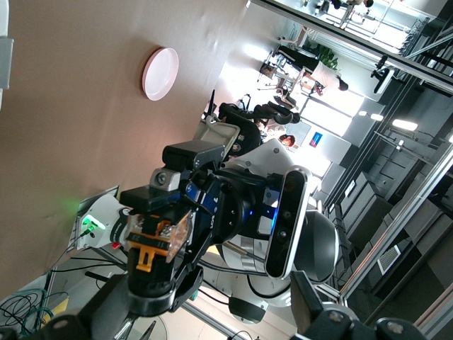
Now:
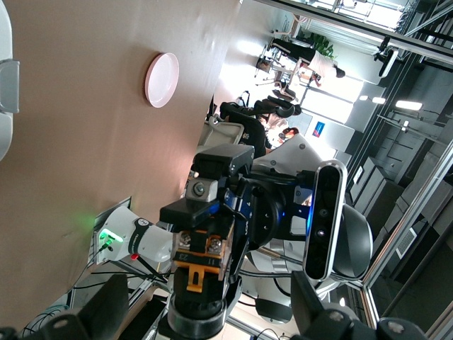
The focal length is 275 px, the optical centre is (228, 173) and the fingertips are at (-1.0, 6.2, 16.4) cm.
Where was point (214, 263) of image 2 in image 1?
[162, 246]
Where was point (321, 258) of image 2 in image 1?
[282, 257]
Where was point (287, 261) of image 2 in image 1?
[255, 259]
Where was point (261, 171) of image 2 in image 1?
[236, 170]
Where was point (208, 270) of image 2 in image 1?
[158, 252]
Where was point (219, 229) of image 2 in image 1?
[175, 216]
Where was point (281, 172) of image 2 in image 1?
[254, 173]
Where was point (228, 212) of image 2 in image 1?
[188, 203]
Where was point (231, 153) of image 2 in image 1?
[198, 148]
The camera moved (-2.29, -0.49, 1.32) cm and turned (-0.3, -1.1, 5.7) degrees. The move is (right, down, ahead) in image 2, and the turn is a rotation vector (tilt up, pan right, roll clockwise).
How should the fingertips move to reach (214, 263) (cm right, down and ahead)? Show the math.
Same point in image 1: (162, 246)
Lens distortion: small
Without the rotation = (162, 246) rotated by (0.3, 1.1, -5.7) degrees = (175, 250)
Shift in x = 175 - 214 = -39 px
Pixels from centre = 175 - 228 = -53 px
Depth = (focal length · move right - pixels from centre · move ahead) / shift = (275 · (-2.29) - (-53) · 1.32) / (-39) = (-629.75 - (-69.96)) / (-39) = -559.79 / (-39) = 14.4 cm
Right of the camera = (x - centre x) · depth / focal length = (214 - 228) · 14.4 / 275 = -0.7 cm
Down from the camera = (y - centre y) · depth / focal length = (263 - 173) · 14.4 / 275 = 4.7 cm
Offset = (right, down, depth) - fingertips = (-0.7, 4.7, 14.4) - (-1.0, 6.2, 16.4) = (0.3, -1.5, -2.0) cm
Between the fingers? maybe
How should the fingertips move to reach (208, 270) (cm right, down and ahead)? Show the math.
Same point in image 1: (158, 252)
Lens distortion: small
Without the rotation = (158, 252) rotated by (0.3, 1.1, -5.7) degrees = (172, 256)
Shift in x = 172 - 208 = -36 px
Pixels from centre = 172 - 228 = -56 px
Depth = (focal length · move right - pixels from centre · move ahead) / shift = (275 · (-2.29) - (-56) · 1.32) / (-36) = (-629.75 - (-73.92)) / (-36) = -555.83 / (-36) = 15.4 cm
Right of the camera = (x - centre x) · depth / focal length = (208 - 228) · 15.4 / 275 = -1.1 cm
Down from the camera = (y - centre y) · depth / focal length = (270 - 173) · 15.4 / 275 = 5.4 cm
Offset = (right, down, depth) - fingertips = (-1.1, 5.4, 15.4) - (-1.0, 6.2, 16.4) = (-0.1, -0.8, -1.0) cm
Between the fingers? yes
